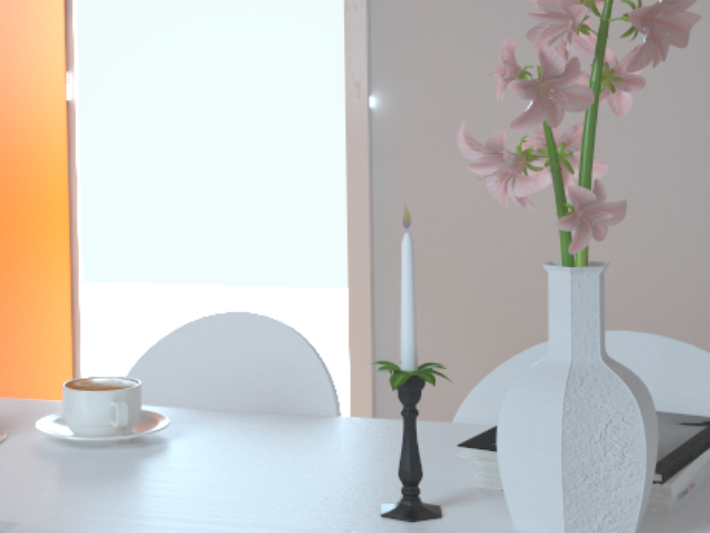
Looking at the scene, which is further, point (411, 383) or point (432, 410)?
point (432, 410)

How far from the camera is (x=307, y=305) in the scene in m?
16.2

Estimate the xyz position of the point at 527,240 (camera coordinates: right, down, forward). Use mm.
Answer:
(474, -76, 3909)

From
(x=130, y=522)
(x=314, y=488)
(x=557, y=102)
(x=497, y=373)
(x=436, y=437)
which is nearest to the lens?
(x=557, y=102)

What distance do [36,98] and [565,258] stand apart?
9.63 ft

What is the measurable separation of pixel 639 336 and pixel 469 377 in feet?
7.29

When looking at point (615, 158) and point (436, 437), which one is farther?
point (615, 158)

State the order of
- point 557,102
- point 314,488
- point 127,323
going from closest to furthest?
point 557,102 → point 314,488 → point 127,323

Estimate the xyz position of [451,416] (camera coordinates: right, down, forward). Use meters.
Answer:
(0.27, 0.42, 4.01)

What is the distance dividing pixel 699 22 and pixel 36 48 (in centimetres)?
185

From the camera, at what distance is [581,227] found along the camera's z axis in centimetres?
123

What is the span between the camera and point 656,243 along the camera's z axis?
3.84m

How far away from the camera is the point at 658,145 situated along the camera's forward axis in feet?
12.5

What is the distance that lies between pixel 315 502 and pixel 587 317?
12.8 inches

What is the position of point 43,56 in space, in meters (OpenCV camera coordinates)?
(-0.92, -0.62, 3.96)

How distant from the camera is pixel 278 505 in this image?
1.35m

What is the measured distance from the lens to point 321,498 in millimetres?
1377

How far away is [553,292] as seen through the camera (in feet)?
4.14

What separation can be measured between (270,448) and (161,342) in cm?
50

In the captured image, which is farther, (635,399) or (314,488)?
(314,488)

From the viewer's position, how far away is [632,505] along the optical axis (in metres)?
1.24

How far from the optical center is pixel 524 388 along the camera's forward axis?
1.26m

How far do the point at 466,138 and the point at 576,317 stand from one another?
187mm
